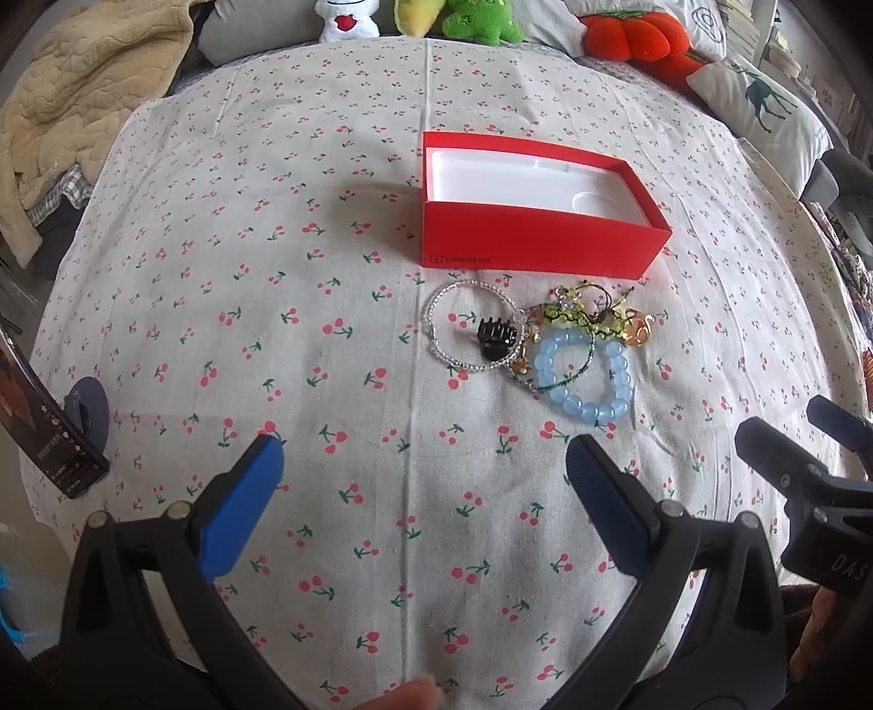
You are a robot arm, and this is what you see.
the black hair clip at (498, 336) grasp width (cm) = 2
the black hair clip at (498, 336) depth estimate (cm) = 20
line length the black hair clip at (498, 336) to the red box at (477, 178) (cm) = 12
